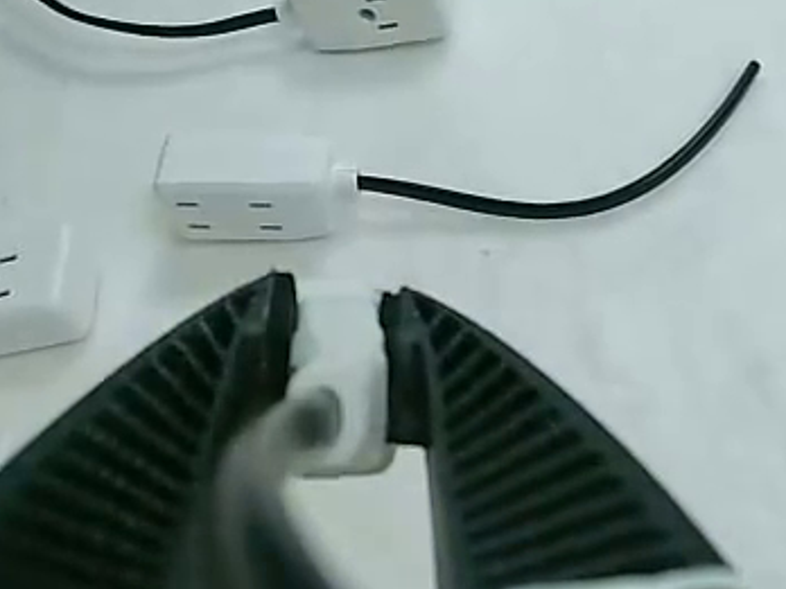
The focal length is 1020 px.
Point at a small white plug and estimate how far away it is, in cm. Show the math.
Position in the image: (224, 186)
Endpoints: (154, 187), (355, 187)
Apparent size = 355 - 154 = 201 px
Actual size: about 5.5 cm
Depth = focal length * actual size / apparent size = 1020 * 5.5 / 201 = 27.9 cm
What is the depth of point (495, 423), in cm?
10.2
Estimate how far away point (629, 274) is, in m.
0.252
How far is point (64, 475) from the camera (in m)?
0.093
